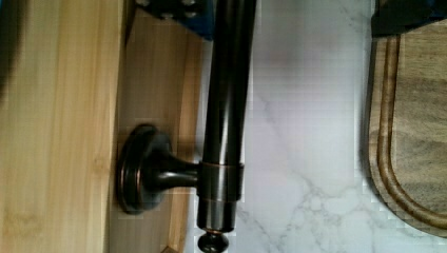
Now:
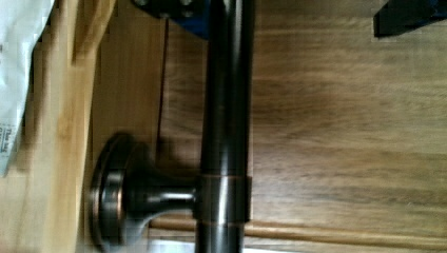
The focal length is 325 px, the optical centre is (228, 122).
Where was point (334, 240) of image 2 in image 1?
out of view
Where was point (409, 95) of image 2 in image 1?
out of view
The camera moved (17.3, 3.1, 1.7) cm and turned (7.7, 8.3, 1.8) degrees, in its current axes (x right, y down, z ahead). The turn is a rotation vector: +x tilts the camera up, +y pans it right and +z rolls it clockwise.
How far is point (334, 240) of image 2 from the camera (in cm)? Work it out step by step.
Match in image 1: out of view, so can't triangulate
Depth by eye ≈ 20.3 cm
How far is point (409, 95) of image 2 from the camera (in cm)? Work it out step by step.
Match in image 1: out of view, so can't triangulate
Depth by eye ≈ 20.8 cm
